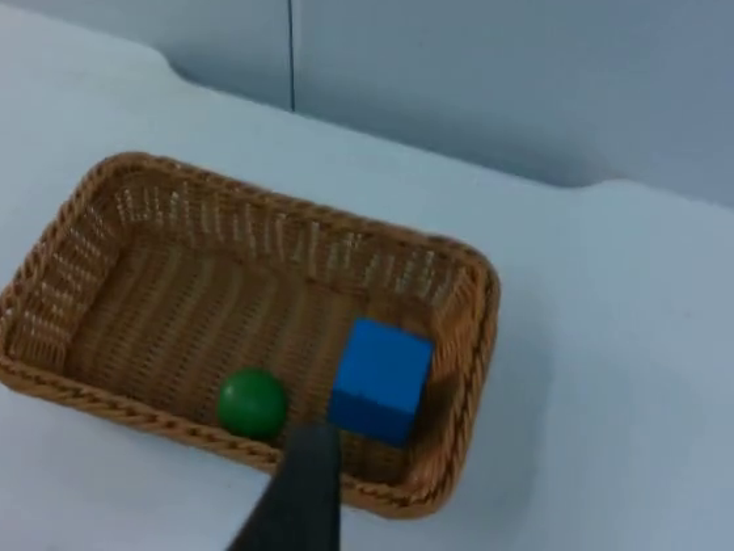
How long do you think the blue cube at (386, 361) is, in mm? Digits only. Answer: 69
